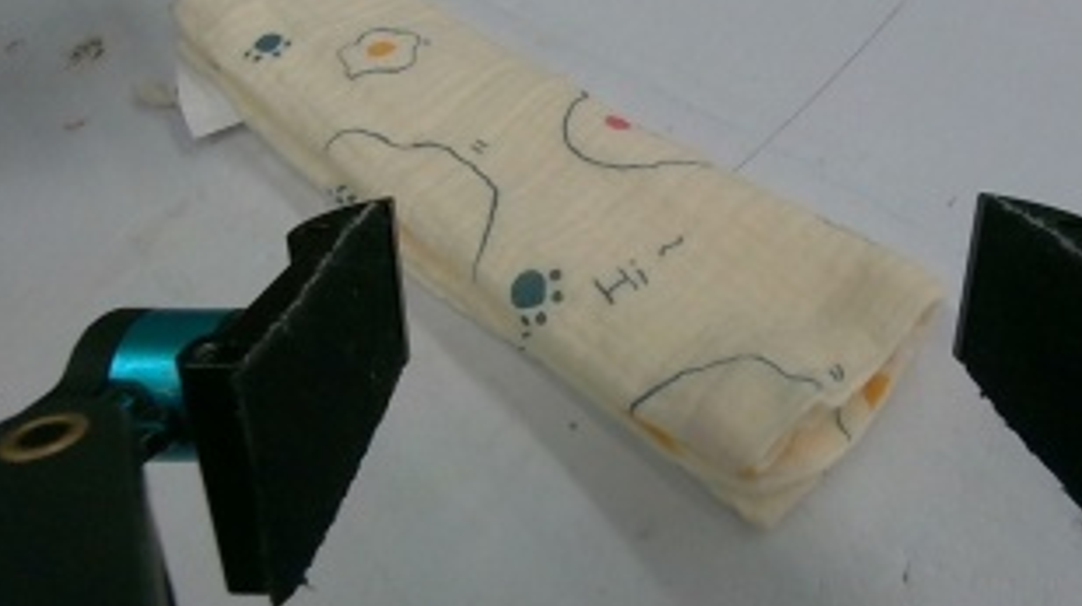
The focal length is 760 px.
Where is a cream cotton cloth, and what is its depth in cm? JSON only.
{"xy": [712, 310], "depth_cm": 17.9}
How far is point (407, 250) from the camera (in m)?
0.226
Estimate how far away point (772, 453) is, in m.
0.152
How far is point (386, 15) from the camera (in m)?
0.281
